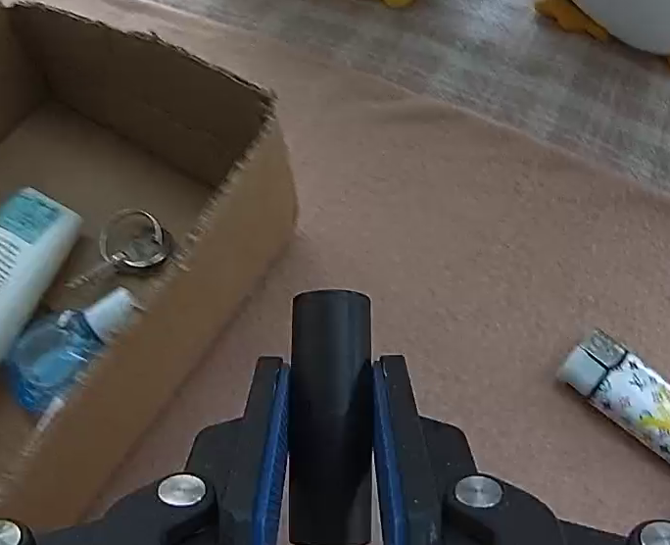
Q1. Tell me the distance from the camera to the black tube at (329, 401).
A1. around 11.0 cm

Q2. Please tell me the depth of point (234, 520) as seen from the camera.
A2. around 7.5 cm

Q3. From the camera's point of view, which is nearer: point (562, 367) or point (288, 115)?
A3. point (562, 367)

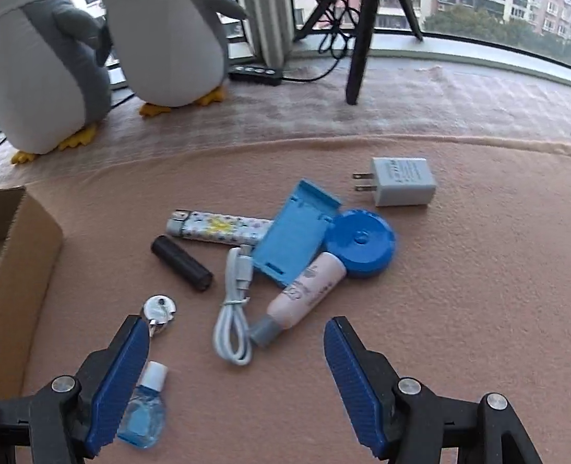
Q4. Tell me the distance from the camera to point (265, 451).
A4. around 15.4 cm

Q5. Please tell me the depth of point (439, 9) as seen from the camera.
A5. around 35.1 cm

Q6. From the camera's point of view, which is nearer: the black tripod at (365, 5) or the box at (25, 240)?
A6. the box

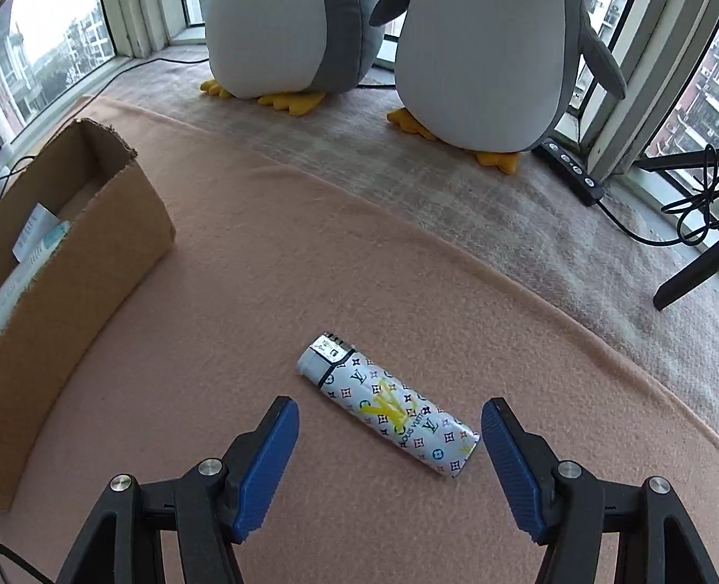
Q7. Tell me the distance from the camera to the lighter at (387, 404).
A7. around 12.7 cm

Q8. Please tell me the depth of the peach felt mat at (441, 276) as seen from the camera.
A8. around 16.7 cm

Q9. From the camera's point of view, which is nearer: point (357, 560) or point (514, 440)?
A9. point (514, 440)

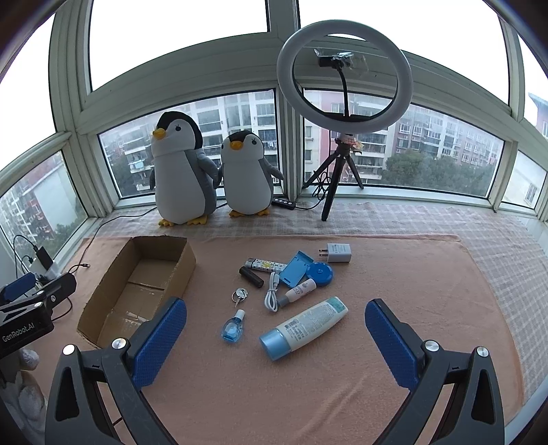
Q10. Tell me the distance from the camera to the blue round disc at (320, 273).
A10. around 37.5 cm

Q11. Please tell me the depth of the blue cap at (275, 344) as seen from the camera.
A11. around 26.3 cm

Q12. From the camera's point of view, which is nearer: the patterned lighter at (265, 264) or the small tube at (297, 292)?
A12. the small tube

